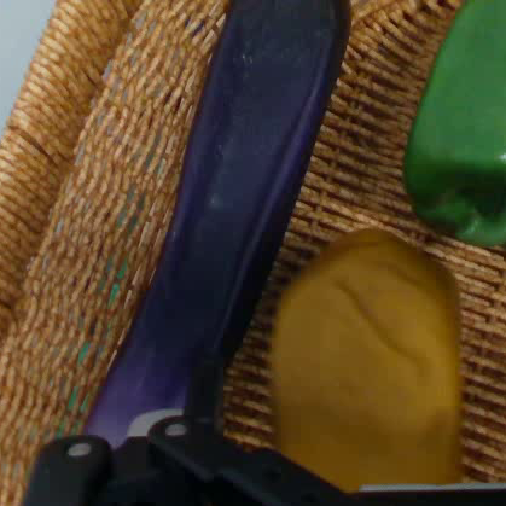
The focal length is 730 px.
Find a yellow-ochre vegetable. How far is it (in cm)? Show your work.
Position in the image: (371, 364)
Endpoints: (268, 362), (460, 357)
Span in the image = √((460 − 268)² + (362 − 357)²) = 192 px
Real span ≈ 4.7 cm
Distance from the camera = focal length × real span ÷ span in the image = 730 × 4.7 ÷ 192 = 17.9 cm
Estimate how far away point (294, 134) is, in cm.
20.6
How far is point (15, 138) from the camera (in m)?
0.186
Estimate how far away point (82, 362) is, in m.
0.215
